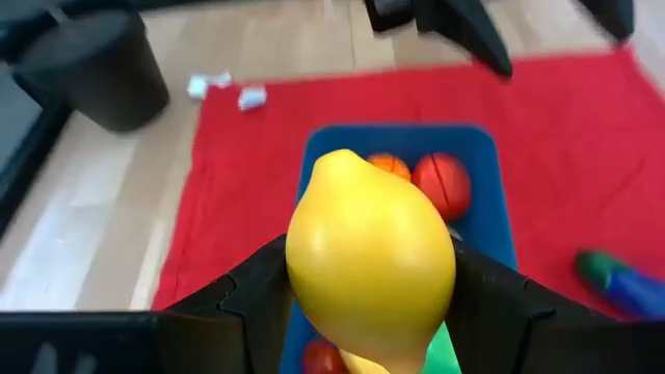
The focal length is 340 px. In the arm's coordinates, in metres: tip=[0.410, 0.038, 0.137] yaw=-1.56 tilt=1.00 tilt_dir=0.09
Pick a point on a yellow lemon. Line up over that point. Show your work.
Yellow lemon: pixel (370, 264)
Where the gripper would land: (366, 249)
Gap right in the image ≈ 0.002 m
Gap up in the image ≈ -0.018 m
Image right, in the arm's axes = (cos(yaw), sin(yaw)) = (cos(-1.56), sin(-1.56)) = (0.011, -1.000)
Image up, in the arm's axes = (-sin(yaw), cos(yaw)) = (1.000, 0.011)
Move = gap right × image right + gap up × image up = 0.002 × (0.011, -1.000) + (-0.018) × (1.000, 0.011) = (-0.018, -0.002) m
Target = tip + move = (0.410, 0.038) + (-0.018, -0.002) = (0.392, 0.036) m
Length of the move = √((-0.018)² + (-0.002)²) = 0.018 m
Lined up before the move (within 0.02 m)? 0.018 < 0.02, so yes
